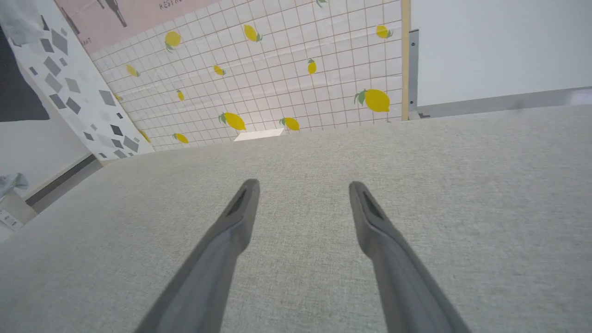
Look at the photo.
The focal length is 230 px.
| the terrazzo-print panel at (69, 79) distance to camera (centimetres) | 107.5 |
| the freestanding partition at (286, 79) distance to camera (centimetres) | 83.5 |
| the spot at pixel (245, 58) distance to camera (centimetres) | 82.7 |
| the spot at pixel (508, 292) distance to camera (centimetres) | 13.2 |
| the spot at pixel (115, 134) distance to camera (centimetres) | 124.4 |
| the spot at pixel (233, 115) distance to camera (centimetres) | 99.0 |
